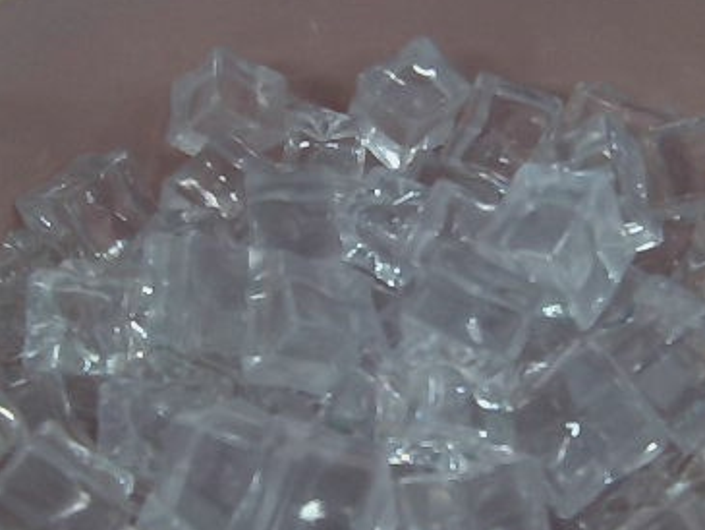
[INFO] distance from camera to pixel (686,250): 193 mm
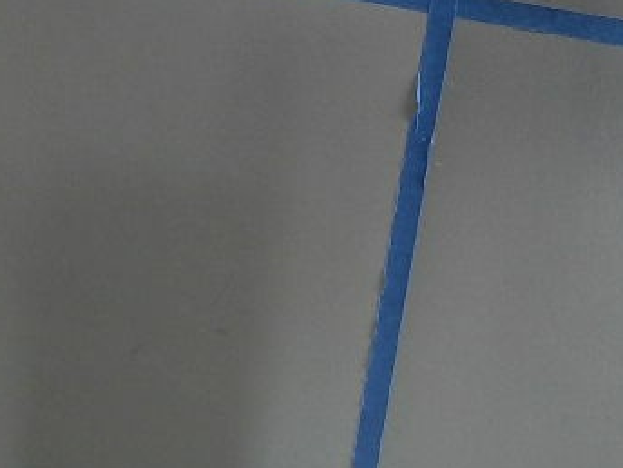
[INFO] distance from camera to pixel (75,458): 334 mm
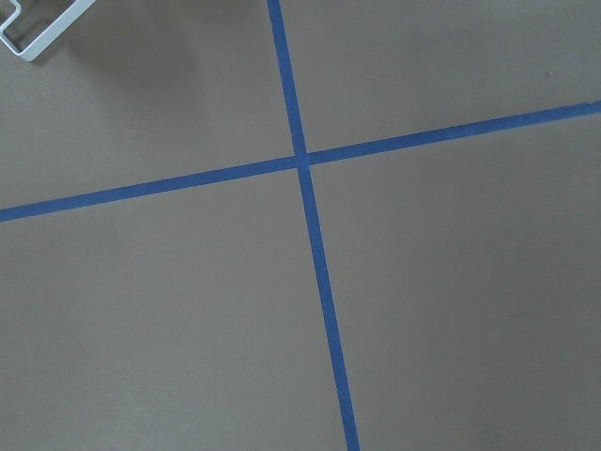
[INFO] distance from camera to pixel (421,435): 350 mm
